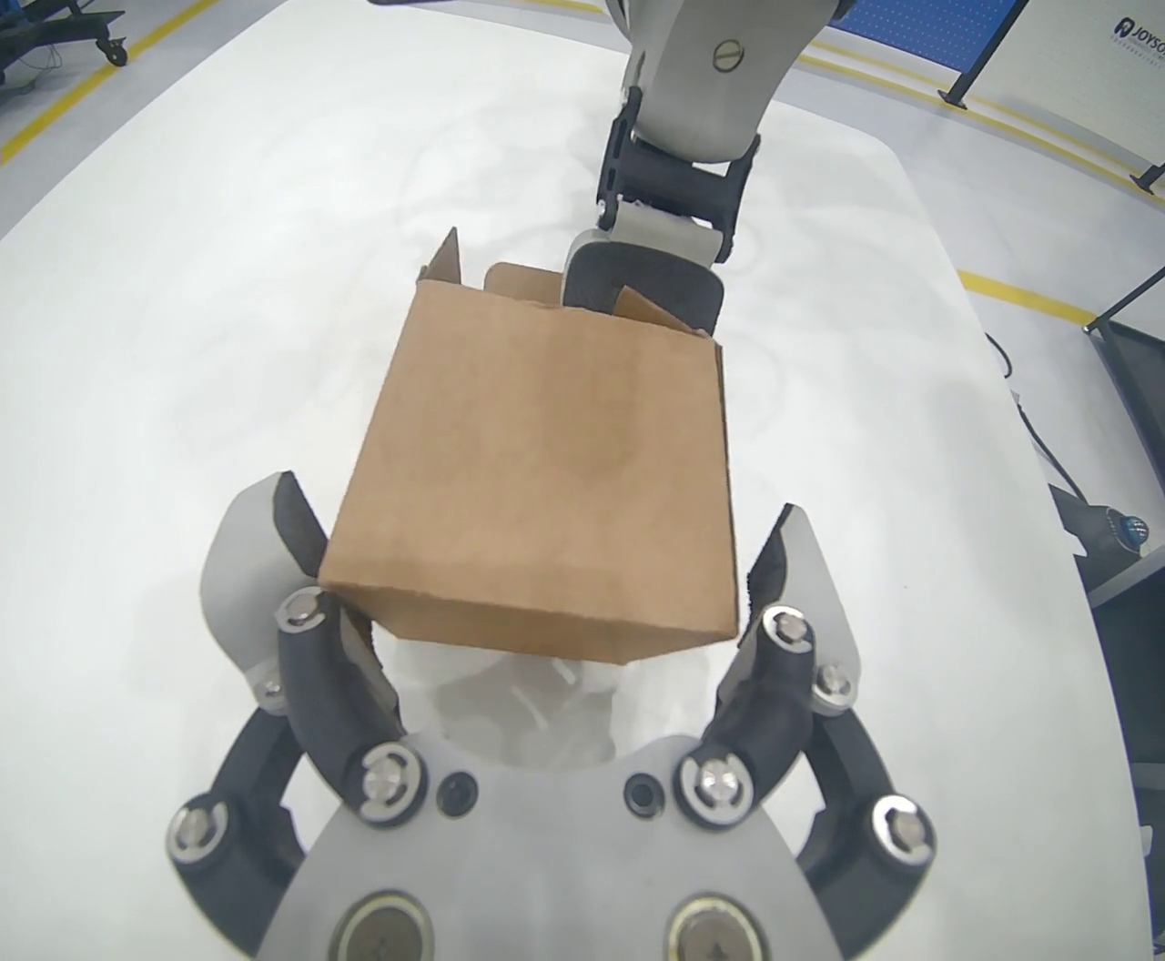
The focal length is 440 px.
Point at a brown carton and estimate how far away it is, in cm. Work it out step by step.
Pixel: (535, 495)
Edge pixels: (373, 416), (732, 536)
Size in the image = √((732 − 373)² + (536 − 416)²) = 379 px
Real size ≈ 8.0 cm
Depth = focal length × real size / size in the image = 440 × 8.0 / 379 = 9.3 cm
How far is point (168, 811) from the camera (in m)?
0.12
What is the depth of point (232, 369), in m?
0.18
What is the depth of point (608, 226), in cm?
14.1
